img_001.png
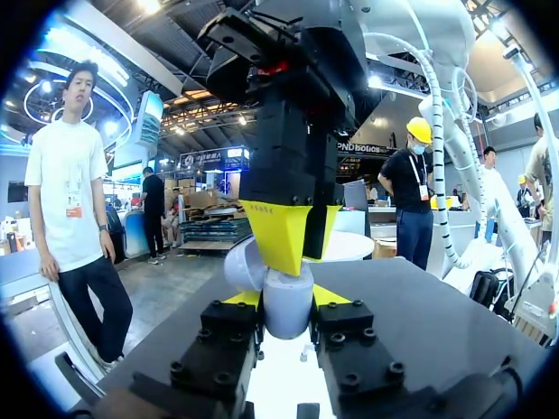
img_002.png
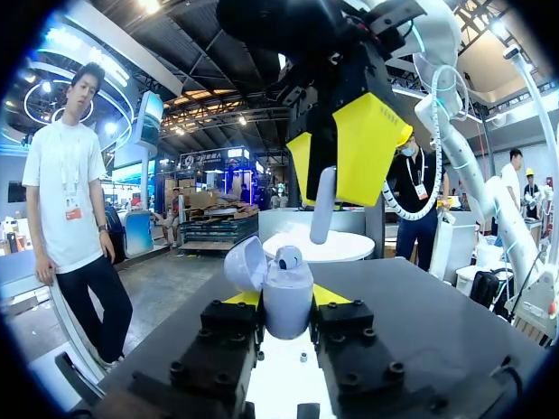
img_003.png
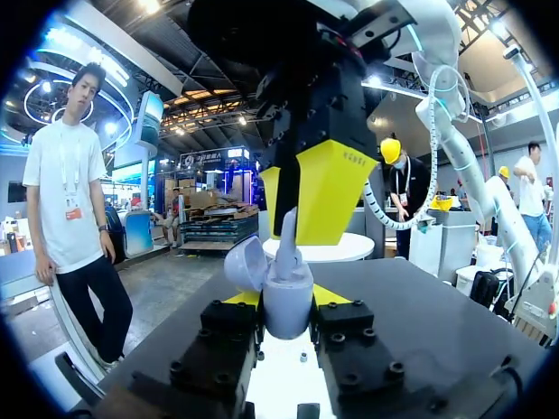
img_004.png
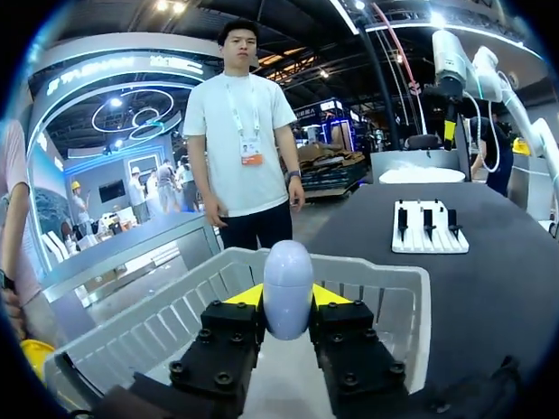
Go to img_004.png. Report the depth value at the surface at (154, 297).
roughly 0.5 feet
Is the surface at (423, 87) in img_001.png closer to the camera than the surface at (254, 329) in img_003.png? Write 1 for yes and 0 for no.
0
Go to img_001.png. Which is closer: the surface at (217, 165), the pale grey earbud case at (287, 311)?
the pale grey earbud case at (287, 311)
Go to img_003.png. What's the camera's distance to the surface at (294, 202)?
roughly 0.3 feet
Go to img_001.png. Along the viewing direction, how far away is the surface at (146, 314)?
roughly 3.6 feet
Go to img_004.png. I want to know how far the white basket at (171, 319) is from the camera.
roughly 0.5 feet
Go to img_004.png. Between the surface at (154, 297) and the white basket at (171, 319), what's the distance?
roughly 0.1 feet
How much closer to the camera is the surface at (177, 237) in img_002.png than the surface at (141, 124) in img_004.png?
2.5 feet
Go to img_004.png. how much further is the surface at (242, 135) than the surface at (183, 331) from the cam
roughly 1.6 feet
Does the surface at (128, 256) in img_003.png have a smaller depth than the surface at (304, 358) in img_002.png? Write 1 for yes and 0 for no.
0
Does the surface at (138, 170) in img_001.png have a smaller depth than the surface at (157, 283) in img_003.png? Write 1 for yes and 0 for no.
0
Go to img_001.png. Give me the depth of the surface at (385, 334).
roughly 0.7 feet
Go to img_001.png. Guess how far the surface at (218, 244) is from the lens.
roughly 9.0 feet
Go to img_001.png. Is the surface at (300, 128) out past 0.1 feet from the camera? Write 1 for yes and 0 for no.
1
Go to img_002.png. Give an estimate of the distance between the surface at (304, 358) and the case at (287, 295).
roughly 0.6 feet
